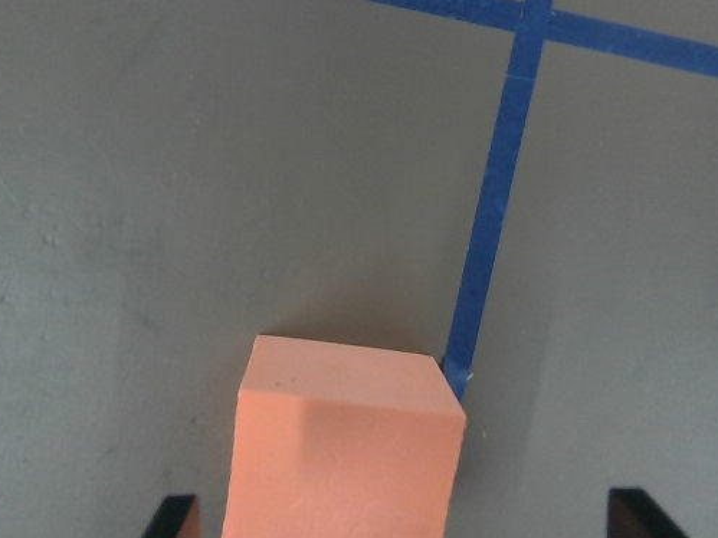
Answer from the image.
The estimated depth of the orange block near (340,473) from the camera is 18 centimeters.
The surface at (672,465) has a depth from the camera of 24 centimeters.
In this image, the depth of the surface at (353,373) is roughly 20 centimeters.
